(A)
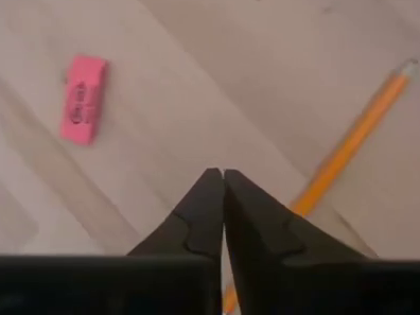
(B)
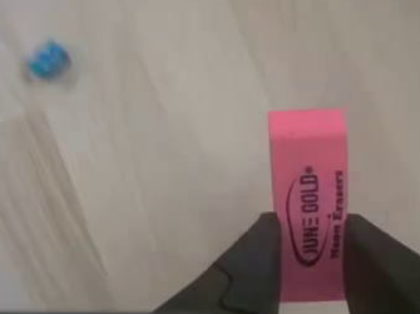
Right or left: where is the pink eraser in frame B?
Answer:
right
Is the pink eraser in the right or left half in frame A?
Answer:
left
